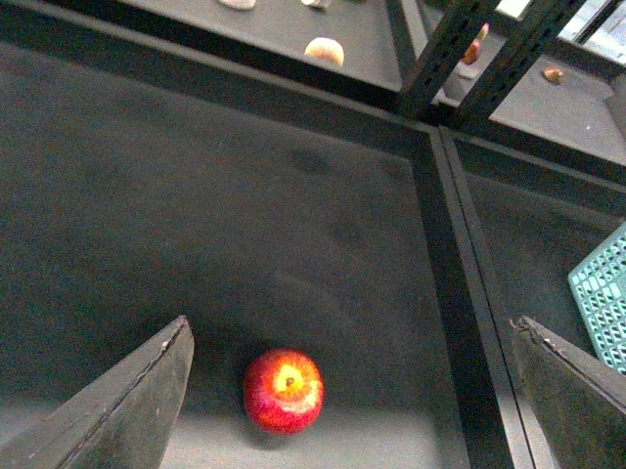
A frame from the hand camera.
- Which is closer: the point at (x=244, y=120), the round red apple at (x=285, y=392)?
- The round red apple at (x=285, y=392)
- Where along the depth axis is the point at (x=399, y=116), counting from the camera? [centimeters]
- 70cm
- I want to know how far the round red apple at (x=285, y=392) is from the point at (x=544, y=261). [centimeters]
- 58cm
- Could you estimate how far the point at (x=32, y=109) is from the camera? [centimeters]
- 52cm
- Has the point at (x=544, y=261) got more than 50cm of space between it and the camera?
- Yep
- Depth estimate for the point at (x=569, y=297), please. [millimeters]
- 678mm
